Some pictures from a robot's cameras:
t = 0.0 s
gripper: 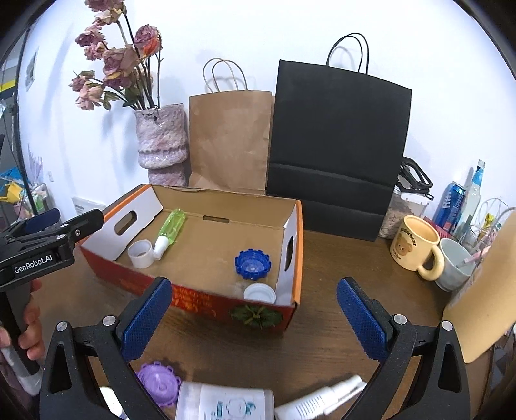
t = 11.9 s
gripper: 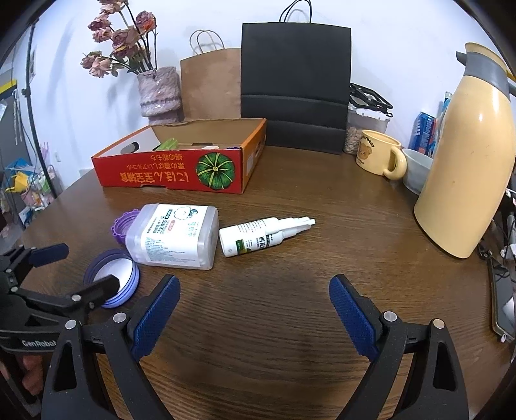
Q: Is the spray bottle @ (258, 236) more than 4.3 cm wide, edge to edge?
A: No.
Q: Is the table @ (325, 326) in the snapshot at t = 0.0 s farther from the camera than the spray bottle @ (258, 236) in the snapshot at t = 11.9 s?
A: Yes.
